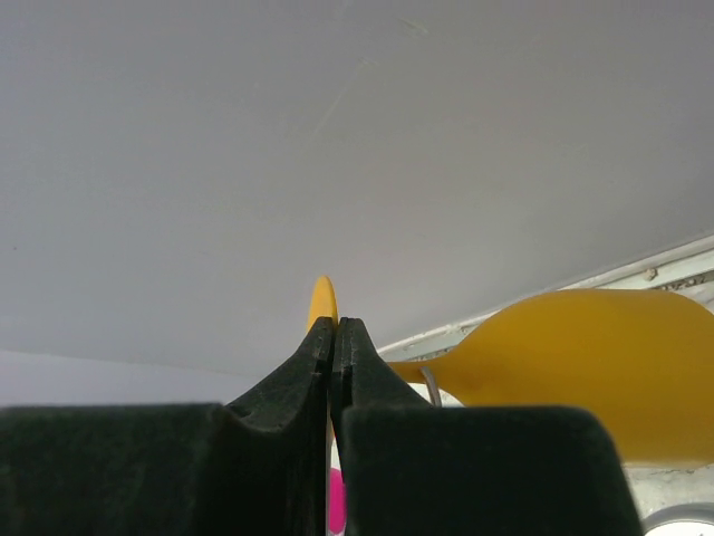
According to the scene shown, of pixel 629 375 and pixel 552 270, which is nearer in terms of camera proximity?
pixel 629 375

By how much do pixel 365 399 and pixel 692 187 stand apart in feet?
1.028

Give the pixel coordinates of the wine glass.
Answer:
(602, 367)

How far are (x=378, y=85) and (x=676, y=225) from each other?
25.9cm

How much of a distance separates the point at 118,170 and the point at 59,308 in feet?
1.390

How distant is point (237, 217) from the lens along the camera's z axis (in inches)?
14.16

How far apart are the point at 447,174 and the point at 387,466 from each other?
0.278m

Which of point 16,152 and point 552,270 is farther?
point 552,270

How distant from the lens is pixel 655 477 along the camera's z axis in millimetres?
322

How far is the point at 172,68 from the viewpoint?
0.222 m

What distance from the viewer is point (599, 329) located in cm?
16.3

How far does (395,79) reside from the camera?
0.728 feet

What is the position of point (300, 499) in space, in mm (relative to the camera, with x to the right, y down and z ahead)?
(-8, 32, 60)

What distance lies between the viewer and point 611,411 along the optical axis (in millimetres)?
154

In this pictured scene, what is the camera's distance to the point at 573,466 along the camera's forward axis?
0.103 ft

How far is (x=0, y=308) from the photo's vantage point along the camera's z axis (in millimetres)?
625

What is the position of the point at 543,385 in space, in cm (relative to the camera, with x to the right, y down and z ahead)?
(6.7, 4.2, 15.9)

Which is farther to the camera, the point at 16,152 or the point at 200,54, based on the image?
the point at 16,152
